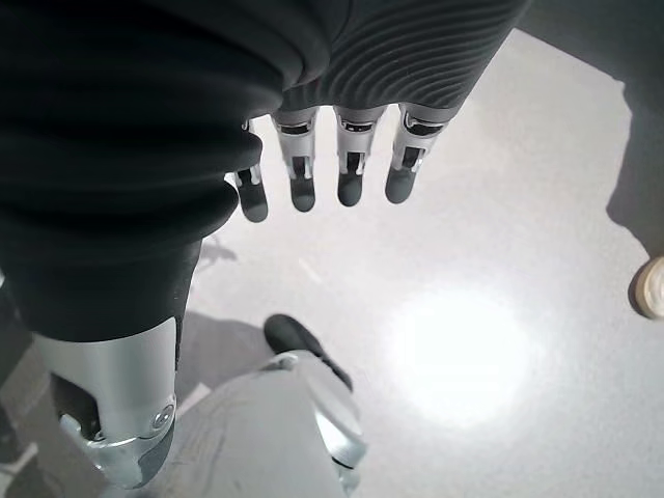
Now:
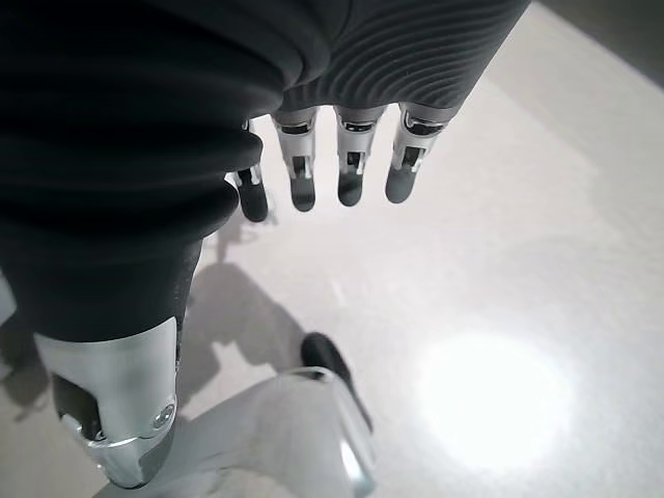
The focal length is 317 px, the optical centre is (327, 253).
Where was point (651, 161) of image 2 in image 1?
[528, 84]
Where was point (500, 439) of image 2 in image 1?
[475, 355]
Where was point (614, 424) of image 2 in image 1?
[563, 310]
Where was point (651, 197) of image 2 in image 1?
[536, 114]
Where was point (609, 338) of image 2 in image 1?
[537, 239]
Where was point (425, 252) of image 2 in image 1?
[366, 210]
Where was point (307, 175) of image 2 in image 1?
on the gripper
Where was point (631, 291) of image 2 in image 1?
[542, 194]
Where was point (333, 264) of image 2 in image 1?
[285, 244]
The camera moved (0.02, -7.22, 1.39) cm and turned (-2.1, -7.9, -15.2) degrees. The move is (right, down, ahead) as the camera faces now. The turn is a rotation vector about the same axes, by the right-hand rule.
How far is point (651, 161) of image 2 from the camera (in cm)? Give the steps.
Match in image 1: (528, 84)
Lens distortion: small
Corrected for the turn = (528, 84) rotated by (2.1, 7.9, 15.2) degrees = (646, 121)
Shift in y = 121 - 161 = -40 px
Pixels from centre = 121 - 253 = -132 px
Depth = (focal length · move down - pixels from centre · move ahead) / shift = (317 · (-7.22) - (-132) · 1.39) / (-40) = (-2288.74 - (-183.48)) / (-40) = -2105.26 / (-40) = 52.6 cm
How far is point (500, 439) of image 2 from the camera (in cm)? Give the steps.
Match in image 1: (475, 355)
Lens distortion: small
Corrected for the turn = (475, 355) rotated by (2.1, 7.9, 15.2) degrees = (496, 392)
Shift in y = 392 - 439 = -47 px
Pixels from centre = 392 - 253 = 139 px
Depth = (focal length · move down - pixels from centre · move ahead) / shift = (317 · (-7.22) - 139 · 1.39) / (-47) = (-2288.74 - 193.21) / (-47) = -2481.95 / (-47) = 52.8 cm
